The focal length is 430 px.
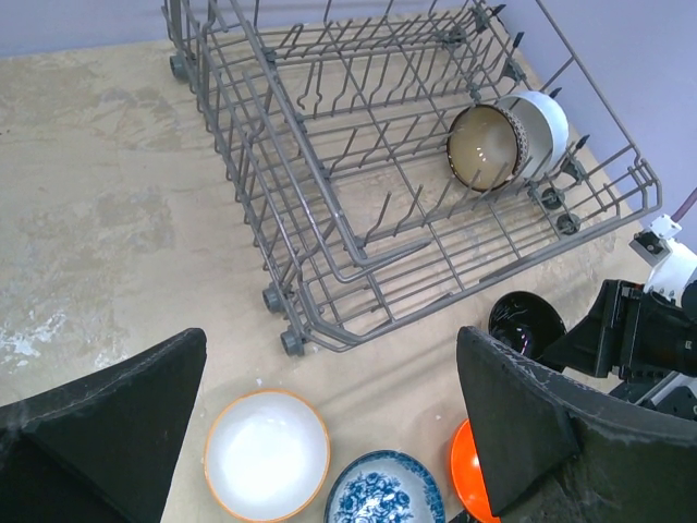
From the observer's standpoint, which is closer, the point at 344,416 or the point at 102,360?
the point at 102,360

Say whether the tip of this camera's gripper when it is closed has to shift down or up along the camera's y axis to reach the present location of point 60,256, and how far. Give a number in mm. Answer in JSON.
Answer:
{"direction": "up", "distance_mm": 34}

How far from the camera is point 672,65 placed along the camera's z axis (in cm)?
66.2

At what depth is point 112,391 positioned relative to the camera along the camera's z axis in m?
0.090

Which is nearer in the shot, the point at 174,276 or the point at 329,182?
the point at 174,276

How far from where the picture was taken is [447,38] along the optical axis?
0.701 metres

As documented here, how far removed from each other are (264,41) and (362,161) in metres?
0.224

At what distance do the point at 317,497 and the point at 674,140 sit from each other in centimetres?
76.5

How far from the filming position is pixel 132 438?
0.320 ft

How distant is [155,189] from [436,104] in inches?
17.03

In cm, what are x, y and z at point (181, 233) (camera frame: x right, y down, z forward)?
(-19.8, -3.6, 48.3)

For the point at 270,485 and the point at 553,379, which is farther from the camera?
the point at 270,485

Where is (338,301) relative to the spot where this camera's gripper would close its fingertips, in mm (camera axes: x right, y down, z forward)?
(-11, 18, 360)

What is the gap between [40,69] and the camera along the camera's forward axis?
505 millimetres

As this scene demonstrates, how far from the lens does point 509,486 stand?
0.331 ft

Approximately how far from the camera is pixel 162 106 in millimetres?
536

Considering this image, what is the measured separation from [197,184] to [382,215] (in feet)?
0.780

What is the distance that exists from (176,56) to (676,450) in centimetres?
62.9

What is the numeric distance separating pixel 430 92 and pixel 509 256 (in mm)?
279

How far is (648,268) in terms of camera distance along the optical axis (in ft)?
2.301

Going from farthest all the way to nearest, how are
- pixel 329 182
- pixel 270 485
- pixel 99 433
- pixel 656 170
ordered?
1. pixel 656 170
2. pixel 329 182
3. pixel 270 485
4. pixel 99 433

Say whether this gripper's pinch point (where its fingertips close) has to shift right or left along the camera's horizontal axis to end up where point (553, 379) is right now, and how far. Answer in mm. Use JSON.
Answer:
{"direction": "right", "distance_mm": 53}

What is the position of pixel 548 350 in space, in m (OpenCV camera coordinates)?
(0.218, 0.095, 0.472)

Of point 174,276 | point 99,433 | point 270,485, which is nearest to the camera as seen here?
point 99,433

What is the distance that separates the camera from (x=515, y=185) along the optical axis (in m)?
0.650

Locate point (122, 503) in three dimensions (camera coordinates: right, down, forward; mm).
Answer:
(-52, 53, 93)

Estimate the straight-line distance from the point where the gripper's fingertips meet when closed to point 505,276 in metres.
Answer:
0.313
